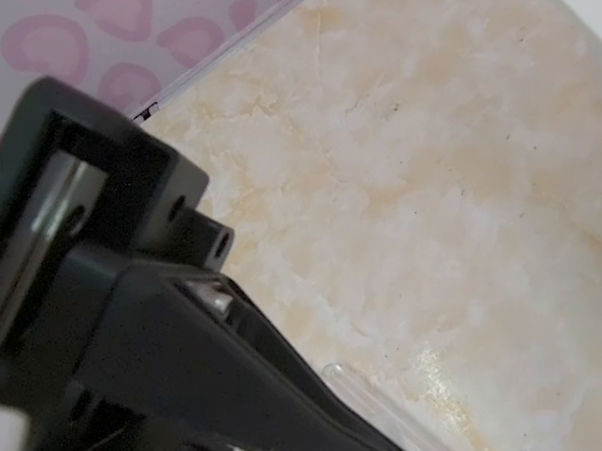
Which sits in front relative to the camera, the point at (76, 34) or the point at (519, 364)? The point at (519, 364).
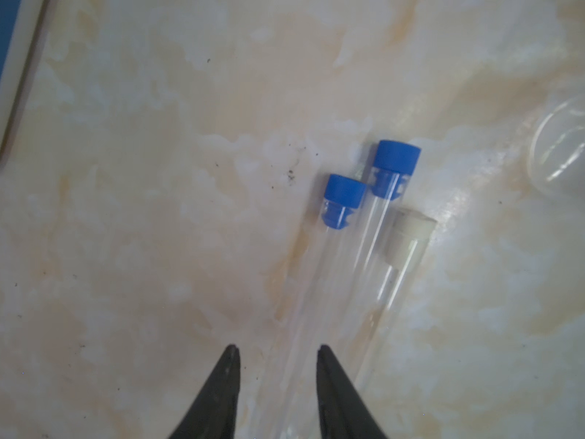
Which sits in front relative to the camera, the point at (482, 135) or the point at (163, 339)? The point at (482, 135).
